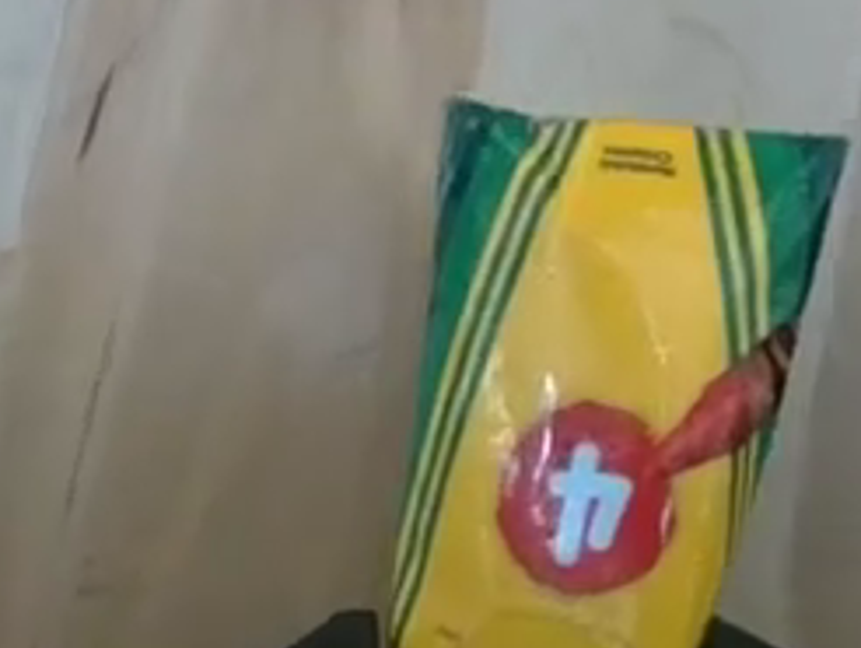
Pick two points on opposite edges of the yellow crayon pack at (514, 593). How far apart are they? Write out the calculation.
True size ~ 2.6 cm
Edges: (394, 578), (707, 617)
Apparent size = sqrt((707 - 394)**2 + (617 - 578)**2) = 315 px
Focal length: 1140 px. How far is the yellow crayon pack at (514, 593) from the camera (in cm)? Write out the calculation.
Depth = focal length * true size / apparent size = 1140 * 2.6 / 315 = 9.4 cm
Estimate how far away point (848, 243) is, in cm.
12.7
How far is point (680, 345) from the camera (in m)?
0.091
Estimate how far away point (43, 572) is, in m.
0.114
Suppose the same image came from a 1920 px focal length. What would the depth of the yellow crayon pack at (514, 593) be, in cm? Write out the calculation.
Depth = focal length * true size / apparent size = 1920 * 2.6 / 315 = 15.8 cm
